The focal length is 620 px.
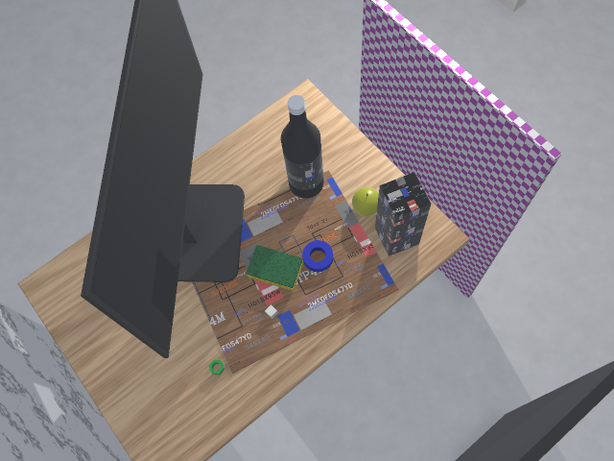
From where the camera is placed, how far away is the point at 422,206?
1.09 m

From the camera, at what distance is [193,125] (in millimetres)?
1212

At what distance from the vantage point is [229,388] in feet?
3.89

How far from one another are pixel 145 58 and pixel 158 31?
3.46 inches

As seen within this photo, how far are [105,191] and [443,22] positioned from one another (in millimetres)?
2029

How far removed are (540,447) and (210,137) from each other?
5.481 feet

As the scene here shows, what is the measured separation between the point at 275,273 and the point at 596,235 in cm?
134.2

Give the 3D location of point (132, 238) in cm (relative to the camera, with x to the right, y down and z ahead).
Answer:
(-24.7, 1.2, 87.8)

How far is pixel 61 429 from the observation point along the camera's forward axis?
1123mm

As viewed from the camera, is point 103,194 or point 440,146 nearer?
point 103,194

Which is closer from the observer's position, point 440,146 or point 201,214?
point 201,214

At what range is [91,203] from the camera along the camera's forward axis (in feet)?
7.37

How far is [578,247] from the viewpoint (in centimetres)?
207.7

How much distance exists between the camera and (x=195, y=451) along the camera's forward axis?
3.755ft

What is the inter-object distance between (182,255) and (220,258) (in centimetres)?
7.9

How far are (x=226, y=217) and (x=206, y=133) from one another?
3.601 feet

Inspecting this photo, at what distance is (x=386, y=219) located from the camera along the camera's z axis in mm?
1167

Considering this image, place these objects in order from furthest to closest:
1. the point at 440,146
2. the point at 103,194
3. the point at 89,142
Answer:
1. the point at 89,142
2. the point at 440,146
3. the point at 103,194

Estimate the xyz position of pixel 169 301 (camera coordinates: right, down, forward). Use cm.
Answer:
(-23.6, 12.1, 106.1)

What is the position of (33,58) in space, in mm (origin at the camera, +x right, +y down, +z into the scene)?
(-1115, -701, 2521)

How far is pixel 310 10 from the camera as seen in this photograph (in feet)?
8.32

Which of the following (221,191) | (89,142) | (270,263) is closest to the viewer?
(270,263)
